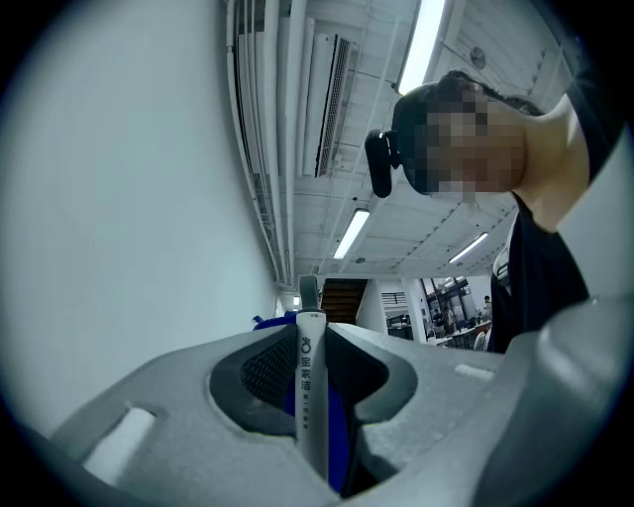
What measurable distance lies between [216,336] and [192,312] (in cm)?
39.5

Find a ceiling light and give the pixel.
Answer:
[422, 45]

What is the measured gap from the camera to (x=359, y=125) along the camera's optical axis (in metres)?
1.24

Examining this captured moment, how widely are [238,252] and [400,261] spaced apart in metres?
3.79

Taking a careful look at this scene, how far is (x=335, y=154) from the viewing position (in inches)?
60.10

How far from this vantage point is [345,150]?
1477 mm

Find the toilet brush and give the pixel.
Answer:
[309, 380]

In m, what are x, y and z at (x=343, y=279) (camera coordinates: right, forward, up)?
(0.891, 4.140, -0.805)

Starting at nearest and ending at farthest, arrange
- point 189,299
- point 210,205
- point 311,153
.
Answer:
1. point 189,299
2. point 210,205
3. point 311,153

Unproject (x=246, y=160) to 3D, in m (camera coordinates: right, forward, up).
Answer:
(-0.597, 1.187, 0.829)

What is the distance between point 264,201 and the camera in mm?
1847

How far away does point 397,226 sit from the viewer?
8.264ft

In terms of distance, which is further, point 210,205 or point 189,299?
point 210,205

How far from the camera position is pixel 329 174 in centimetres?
175.5

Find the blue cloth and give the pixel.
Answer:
(338, 445)

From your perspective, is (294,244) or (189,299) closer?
(189,299)

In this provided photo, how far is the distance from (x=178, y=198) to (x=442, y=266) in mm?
5923

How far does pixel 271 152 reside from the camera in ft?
3.85

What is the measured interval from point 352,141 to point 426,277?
441.7cm

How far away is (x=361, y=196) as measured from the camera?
6.628 feet
